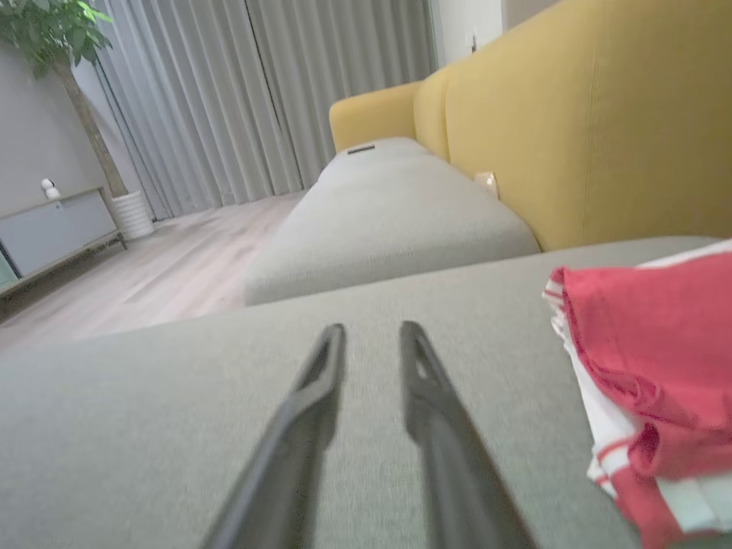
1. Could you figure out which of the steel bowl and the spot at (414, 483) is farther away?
No steel bowl in view
